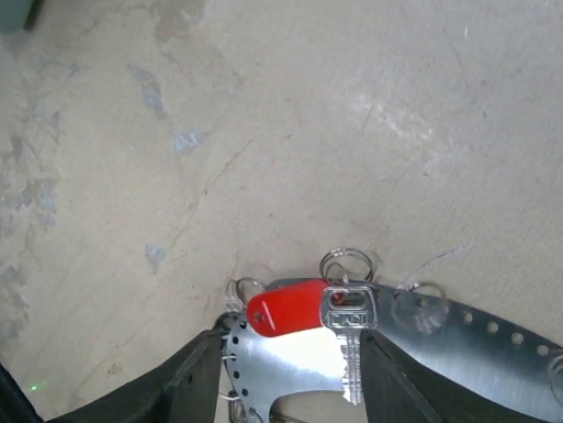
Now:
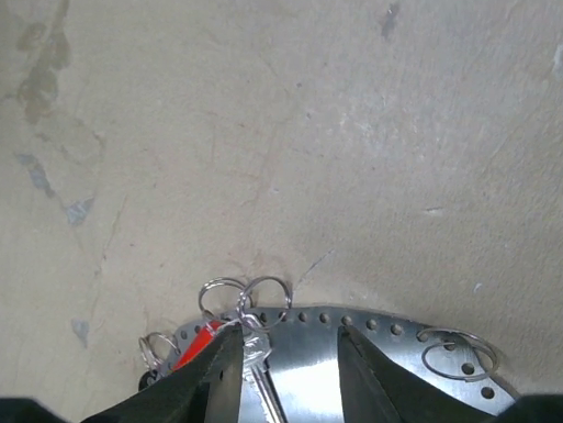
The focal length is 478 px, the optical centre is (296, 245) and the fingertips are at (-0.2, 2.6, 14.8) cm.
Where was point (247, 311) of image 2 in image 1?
[362, 283]
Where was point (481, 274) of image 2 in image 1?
out of view
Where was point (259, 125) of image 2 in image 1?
[427, 109]
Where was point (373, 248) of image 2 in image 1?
[512, 254]
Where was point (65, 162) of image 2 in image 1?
[188, 88]
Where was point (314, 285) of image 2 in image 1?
[437, 273]
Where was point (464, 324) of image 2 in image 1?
out of view
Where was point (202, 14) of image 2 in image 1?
out of view
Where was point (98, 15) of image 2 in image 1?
out of view
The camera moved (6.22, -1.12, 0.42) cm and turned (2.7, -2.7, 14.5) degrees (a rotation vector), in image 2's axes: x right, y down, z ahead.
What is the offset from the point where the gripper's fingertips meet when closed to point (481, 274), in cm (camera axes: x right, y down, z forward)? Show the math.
In image 1: out of view, so can't triangulate
Depth ~ 15.4 cm
Right of the camera = (x - centre x) * depth / focal length = (481 - 296) * 15.4 / 478 = 6.0 cm
Down from the camera = (y - centre y) * depth / focal length = (274 - 245) * 15.4 / 478 = 0.9 cm
From the fingertips = (right, down, depth) - fingertips = (6.0, 0.9, 15.4) - (-0.2, 2.6, 14.8) = (6.2, -1.7, 0.6) cm
Is that point where the fingertips would close? no
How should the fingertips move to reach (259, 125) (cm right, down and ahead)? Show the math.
In image 1: (427, 109)
Lens distortion: small
With the camera's turn undone = (427, 109) rotated by (-2.7, 2.7, -14.5) degrees = (414, 100)
Disparity in x = 414 - 259 = 155 px
Pixels from centre = 414 - 296 = 118 px
Depth = (focal length * move right - pixels from centre * move ahead) / disparity = (478 * 6.22 - 118 * 0.42) / 155 = (2973.16 - 49.56) / 155 = 2923.6 / 155 = 18.9 cm
Right of the camera = (x - centre x) * depth / focal length = (259 - 296) * 18.9 / 478 = -1.5 cm
Down from the camera = (y - centre y) * depth / focal length = (125 - 245) * 18.9 / 478 = -4.7 cm
From the fingertips = (right, down, depth) - fingertips = (-1.5, -4.7, 18.9) - (-0.2, 2.6, 14.8) = (-1.3, -7.3, 4.1) cm
Is that point where the fingertips would close? no
